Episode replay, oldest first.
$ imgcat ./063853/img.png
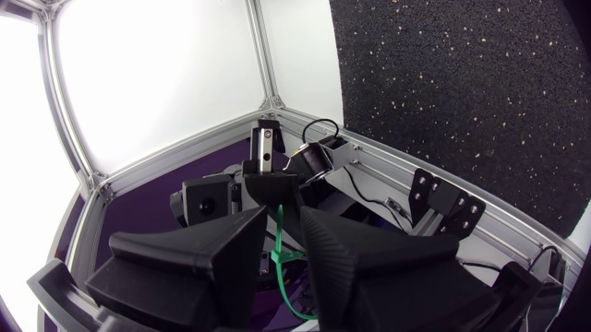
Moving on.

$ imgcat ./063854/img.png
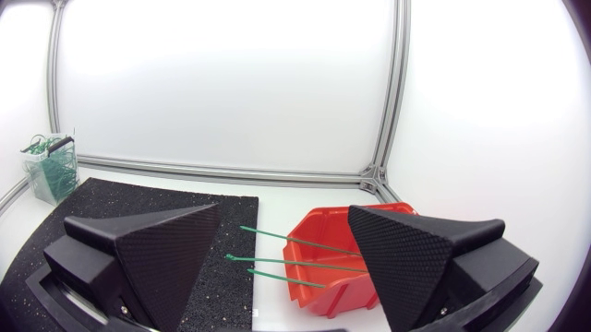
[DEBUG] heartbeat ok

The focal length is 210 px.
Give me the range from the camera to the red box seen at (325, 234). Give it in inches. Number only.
13.5
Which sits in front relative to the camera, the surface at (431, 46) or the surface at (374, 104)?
surface at (431, 46)
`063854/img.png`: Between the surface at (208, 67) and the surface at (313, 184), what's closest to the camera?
surface at (208, 67)
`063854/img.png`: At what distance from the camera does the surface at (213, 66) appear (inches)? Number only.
20.5
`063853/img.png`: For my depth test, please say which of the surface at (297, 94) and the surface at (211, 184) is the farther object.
surface at (297, 94)
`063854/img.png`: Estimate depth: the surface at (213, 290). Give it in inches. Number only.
10.6
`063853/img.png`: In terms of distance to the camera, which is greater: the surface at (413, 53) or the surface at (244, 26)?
surface at (244, 26)
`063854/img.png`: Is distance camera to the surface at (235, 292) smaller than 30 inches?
Yes
